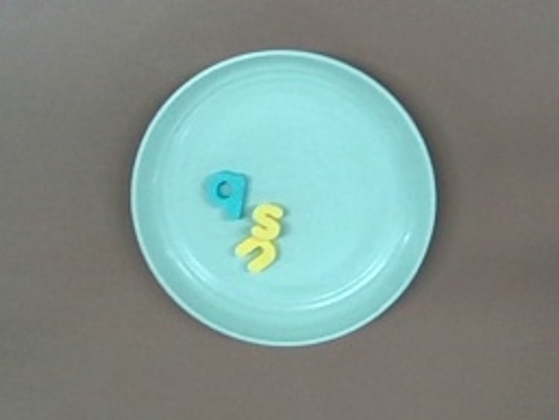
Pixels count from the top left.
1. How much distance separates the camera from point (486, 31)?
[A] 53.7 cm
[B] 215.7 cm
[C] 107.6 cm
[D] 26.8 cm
A
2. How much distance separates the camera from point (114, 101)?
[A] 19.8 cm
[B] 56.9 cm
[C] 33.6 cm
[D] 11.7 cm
B
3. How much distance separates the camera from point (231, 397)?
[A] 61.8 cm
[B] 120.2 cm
A
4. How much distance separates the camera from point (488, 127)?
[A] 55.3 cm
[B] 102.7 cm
A
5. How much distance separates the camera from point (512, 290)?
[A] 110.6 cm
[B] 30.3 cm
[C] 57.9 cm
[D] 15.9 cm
C
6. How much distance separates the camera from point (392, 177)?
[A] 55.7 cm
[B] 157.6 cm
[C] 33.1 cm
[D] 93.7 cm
A
